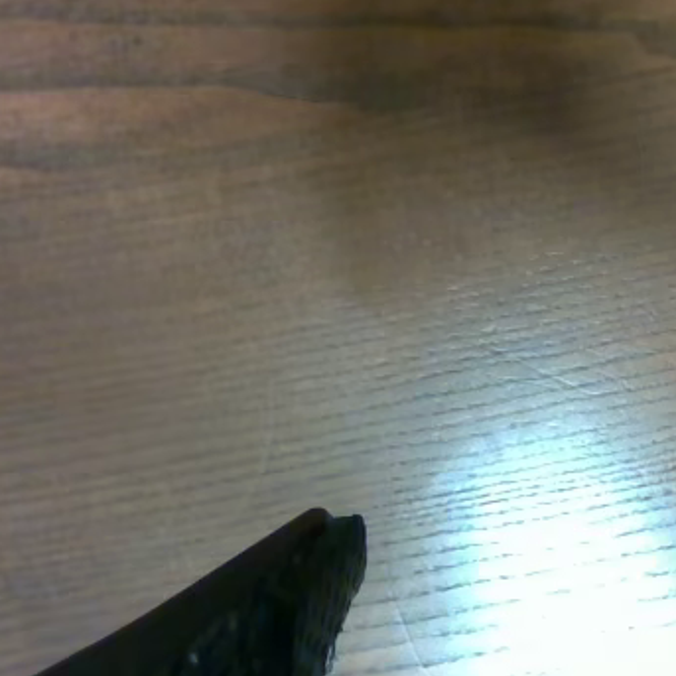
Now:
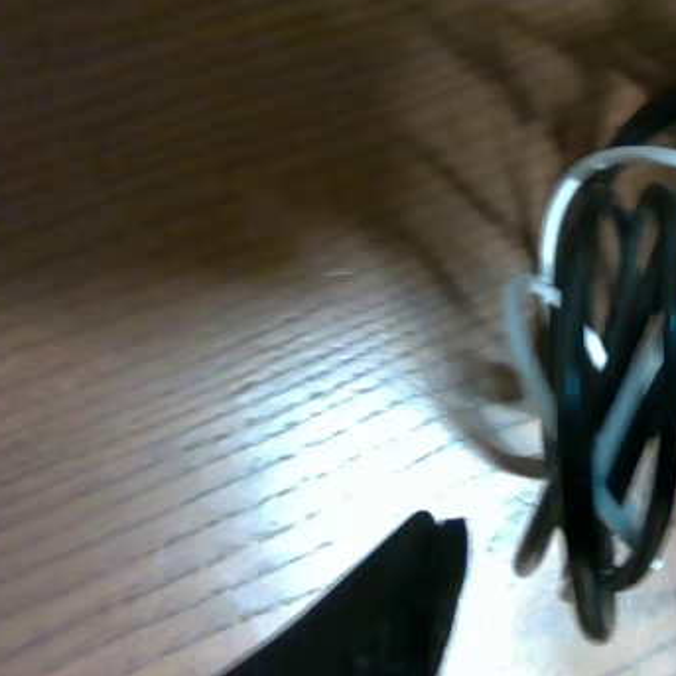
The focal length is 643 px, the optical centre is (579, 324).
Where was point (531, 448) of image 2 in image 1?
out of view
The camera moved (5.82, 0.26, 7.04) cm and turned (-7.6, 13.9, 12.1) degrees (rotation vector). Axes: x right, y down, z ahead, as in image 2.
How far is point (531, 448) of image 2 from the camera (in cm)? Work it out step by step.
Same point in image 1: out of view, so can't triangulate
Depth by eye ≈ 17.2 cm
